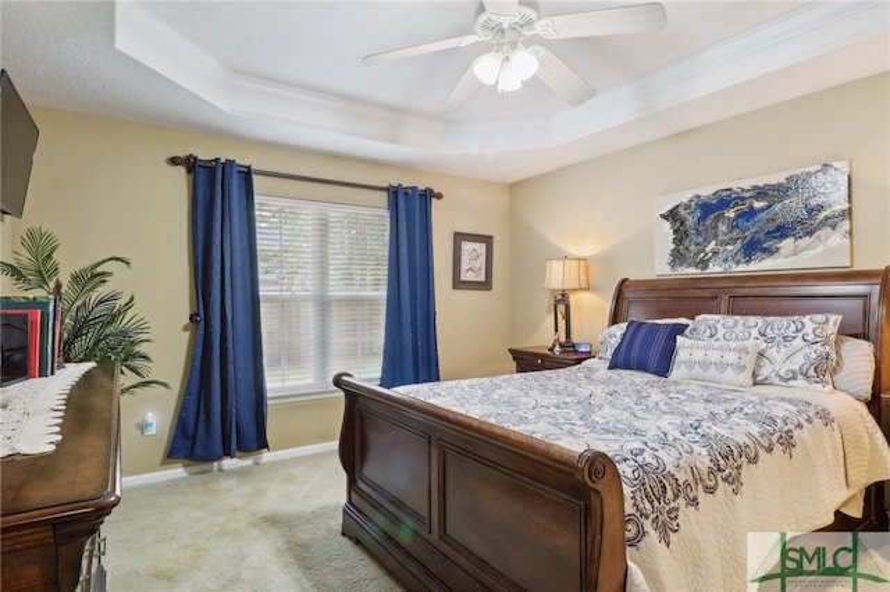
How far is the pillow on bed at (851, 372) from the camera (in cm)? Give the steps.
Edges: (858, 338), (852, 397)
True size ≈ 30.0 cm
Size in pixels = √((858 - 852)² + (397 - 338)²) = 59 px
Focal length ≈ 480 px
Distance from the camera = focal length · true size / size in pixels = 480 · 30.0 / 59 = 244.1 cm
